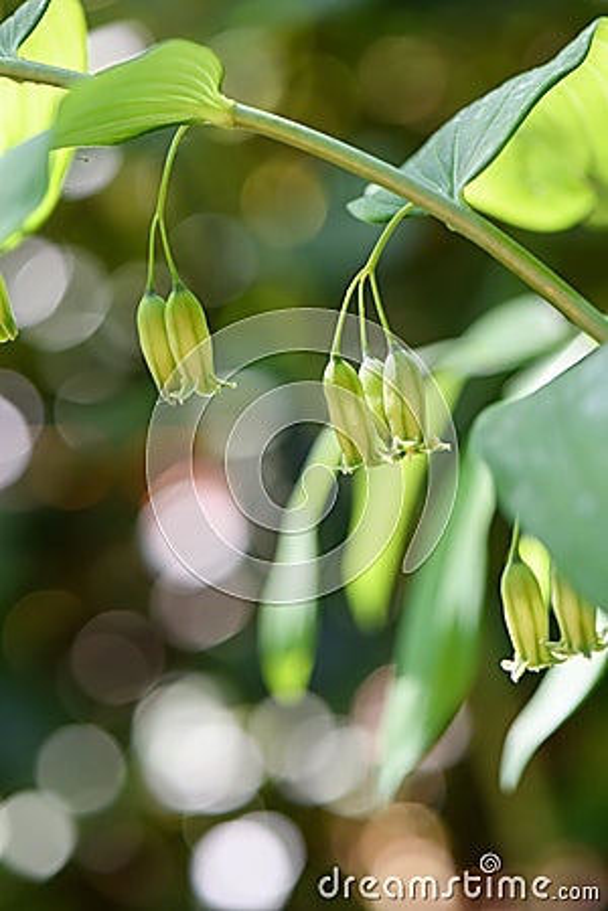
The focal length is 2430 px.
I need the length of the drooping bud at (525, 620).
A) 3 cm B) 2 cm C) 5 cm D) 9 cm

B)

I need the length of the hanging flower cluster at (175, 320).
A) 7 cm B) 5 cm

B)

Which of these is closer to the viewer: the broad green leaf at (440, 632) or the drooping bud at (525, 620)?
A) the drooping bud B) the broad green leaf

A)

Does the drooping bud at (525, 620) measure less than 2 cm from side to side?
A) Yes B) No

A)

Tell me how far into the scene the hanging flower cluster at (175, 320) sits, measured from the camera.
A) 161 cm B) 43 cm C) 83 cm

B)

